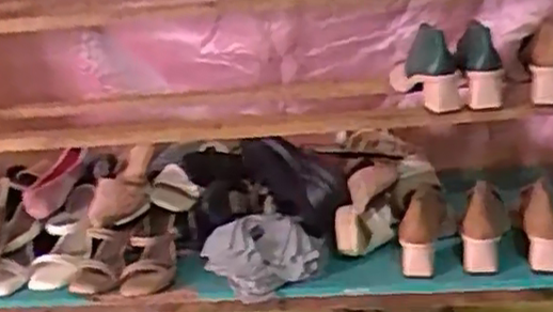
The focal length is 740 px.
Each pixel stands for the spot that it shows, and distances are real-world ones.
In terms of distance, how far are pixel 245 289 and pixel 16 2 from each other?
0.714 meters

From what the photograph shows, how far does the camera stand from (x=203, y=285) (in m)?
1.224

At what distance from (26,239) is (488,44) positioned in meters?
0.923

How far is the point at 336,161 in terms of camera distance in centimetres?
136.9

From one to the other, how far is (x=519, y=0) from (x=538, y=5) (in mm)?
53

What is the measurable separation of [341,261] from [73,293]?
473 mm

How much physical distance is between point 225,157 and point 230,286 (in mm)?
343

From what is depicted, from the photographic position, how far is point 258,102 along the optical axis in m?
1.464

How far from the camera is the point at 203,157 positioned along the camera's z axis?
4.908 ft

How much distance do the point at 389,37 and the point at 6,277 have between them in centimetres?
87.3

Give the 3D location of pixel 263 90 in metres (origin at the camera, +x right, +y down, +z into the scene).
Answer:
(-0.027, -0.130, 1.464)

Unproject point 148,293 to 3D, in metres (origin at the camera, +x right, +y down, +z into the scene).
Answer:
(-0.217, 0.233, 1.240)

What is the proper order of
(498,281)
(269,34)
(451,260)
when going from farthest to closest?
(269,34) → (451,260) → (498,281)

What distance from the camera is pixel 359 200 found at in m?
1.271

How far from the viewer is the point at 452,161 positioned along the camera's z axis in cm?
181.1

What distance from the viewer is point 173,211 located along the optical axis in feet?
4.657

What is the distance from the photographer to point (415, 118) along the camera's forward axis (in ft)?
4.072

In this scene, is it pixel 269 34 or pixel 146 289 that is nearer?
pixel 146 289

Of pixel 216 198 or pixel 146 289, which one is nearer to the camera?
pixel 146 289

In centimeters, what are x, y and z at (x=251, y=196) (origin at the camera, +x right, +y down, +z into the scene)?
(-4.8, 7.6, 139.1)

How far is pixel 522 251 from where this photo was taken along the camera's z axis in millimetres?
1320

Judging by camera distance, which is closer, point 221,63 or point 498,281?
point 498,281

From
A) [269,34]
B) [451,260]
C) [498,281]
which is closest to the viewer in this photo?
[498,281]
